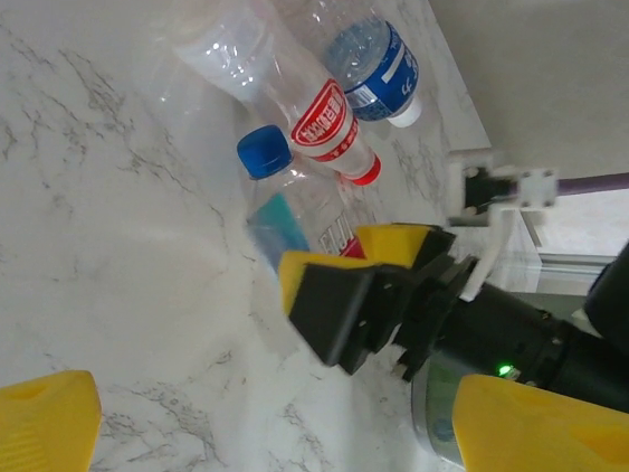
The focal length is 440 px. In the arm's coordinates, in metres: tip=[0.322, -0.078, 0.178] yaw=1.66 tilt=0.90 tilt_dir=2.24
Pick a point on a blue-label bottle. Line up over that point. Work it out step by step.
Blue-label bottle: pixel (380, 65)
Going straight down, the gripper lands at: (28, 301)
Gap right in the image ≈ 0.210 m
Gap up in the image ≈ 0.151 m
Image right, in the arm's axes = (cos(yaw), sin(yaw)) = (cos(1.66), sin(1.66)) = (-0.089, 0.996)
Image up, in the arm's axes = (-sin(yaw), cos(yaw)) = (-0.996, -0.089)
Move = gap right × image right + gap up × image up = 0.210 × (-0.089, 0.996) + 0.151 × (-0.996, -0.089) = (-0.169, 0.196) m
Goal = tip + move = (0.322, -0.078) + (-0.169, 0.196) = (0.153, 0.118) m
Distance to move = √((-0.169)² + 0.196²) = 0.259 m
Lined up already (within 0.02 m)? 0.259 ≥ 0.02, so no
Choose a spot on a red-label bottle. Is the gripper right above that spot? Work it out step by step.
Red-label bottle: pixel (324, 121)
Going straight down, the gripper lands at: (28, 301)
Gap right in the image ≈ 0.156 m
Gap up in the image ≈ 0.104 m
Image right, in the arm's axes = (cos(yaw), sin(yaw)) = (cos(1.66), sin(1.66)) = (-0.089, 0.996)
Image up, in the arm's axes = (-sin(yaw), cos(yaw)) = (-0.996, -0.089)
Move = gap right × image right + gap up × image up = 0.156 × (-0.089, 0.996) + 0.104 × (-0.996, -0.089) = (-0.117, 0.146) m
Goal = tip + move = (0.322, -0.078) + (-0.117, 0.146) = (0.205, 0.068) m
Distance to move = √((-0.117)² + 0.146²) = 0.187 m
Lined up (within 0.02 m)? 0.187 ≥ 0.02, so no
